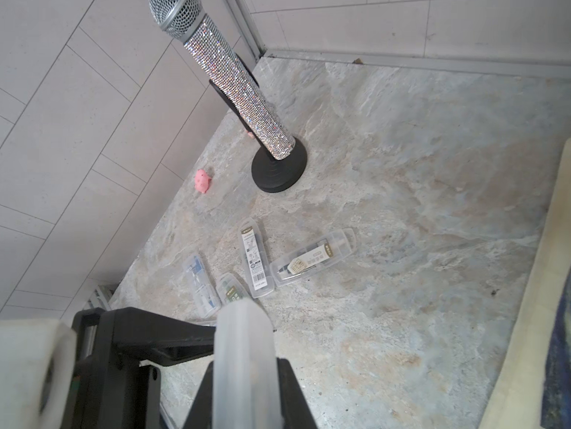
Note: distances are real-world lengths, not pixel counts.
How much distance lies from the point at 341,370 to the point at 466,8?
0.488 m

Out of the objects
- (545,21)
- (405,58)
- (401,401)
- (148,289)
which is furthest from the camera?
(148,289)

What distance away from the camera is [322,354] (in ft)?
1.155

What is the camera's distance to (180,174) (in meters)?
0.654

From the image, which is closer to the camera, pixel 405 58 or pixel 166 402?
pixel 166 402

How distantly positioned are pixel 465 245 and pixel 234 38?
0.643 metres

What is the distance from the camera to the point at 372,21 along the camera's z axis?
47.7cm

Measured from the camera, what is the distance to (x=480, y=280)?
32.3 centimetres

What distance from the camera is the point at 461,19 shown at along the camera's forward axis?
15.78 inches

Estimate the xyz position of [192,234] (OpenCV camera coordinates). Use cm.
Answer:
(-21.6, 4.4, 53.9)

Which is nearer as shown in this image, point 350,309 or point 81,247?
point 350,309

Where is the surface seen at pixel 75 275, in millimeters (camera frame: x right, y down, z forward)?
(-526, 141, 546)

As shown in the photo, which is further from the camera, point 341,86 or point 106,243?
point 106,243

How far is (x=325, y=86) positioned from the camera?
541 millimetres

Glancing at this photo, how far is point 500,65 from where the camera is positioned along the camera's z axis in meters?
0.411

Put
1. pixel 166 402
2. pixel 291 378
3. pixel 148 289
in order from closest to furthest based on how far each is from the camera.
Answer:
pixel 291 378, pixel 166 402, pixel 148 289

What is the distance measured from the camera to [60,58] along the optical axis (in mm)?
408

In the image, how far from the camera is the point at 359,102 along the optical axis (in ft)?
1.612

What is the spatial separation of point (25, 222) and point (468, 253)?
76.9 centimetres

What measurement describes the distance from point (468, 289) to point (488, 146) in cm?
18.5

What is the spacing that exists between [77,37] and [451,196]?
26.05 inches

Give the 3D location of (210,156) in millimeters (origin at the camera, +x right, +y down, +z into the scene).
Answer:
(-194, -134, 611)

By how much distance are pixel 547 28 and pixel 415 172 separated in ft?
0.655
